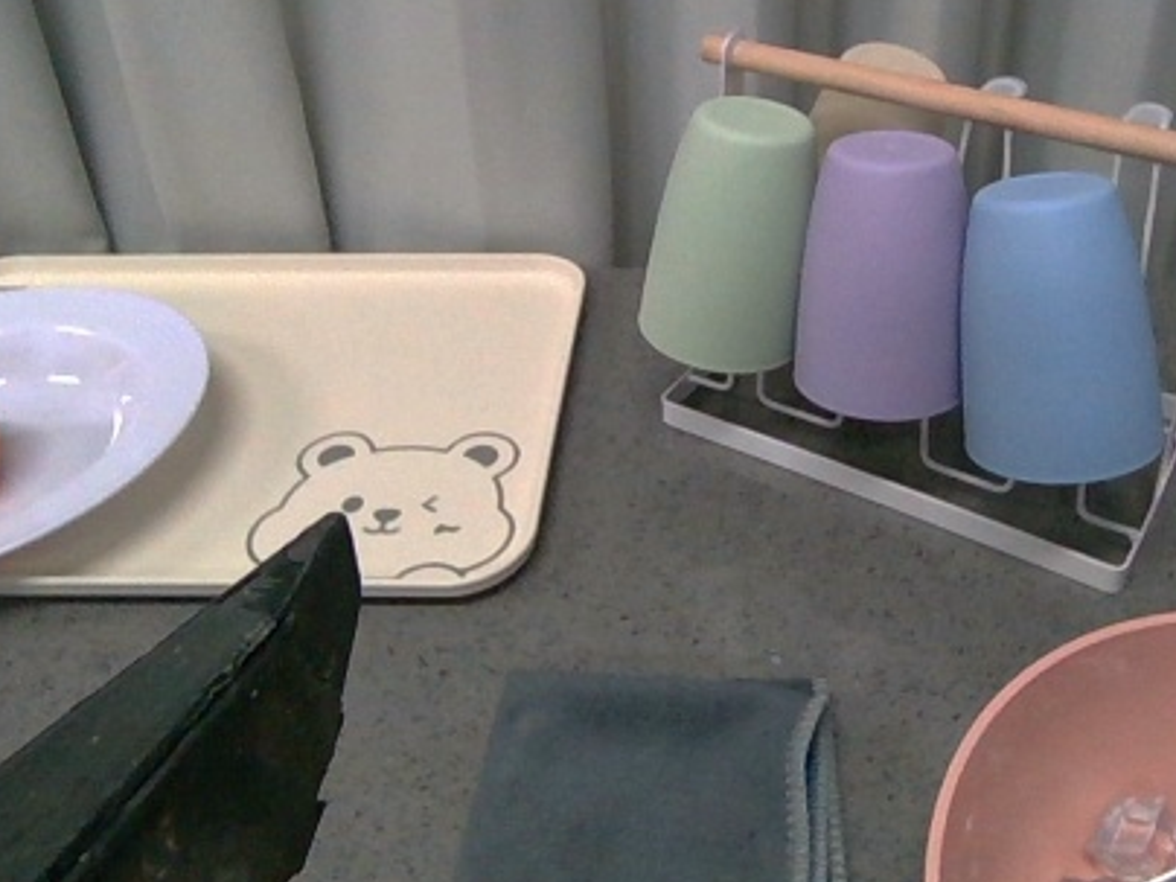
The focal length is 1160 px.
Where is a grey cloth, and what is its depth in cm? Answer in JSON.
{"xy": [659, 816], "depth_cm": 37.6}
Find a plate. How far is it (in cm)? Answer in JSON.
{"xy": [88, 374], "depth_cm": 61.6}
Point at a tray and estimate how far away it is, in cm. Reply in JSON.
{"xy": [385, 388], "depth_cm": 60.8}
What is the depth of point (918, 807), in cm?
39.1
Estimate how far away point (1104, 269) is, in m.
0.426
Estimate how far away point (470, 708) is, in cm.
43.2
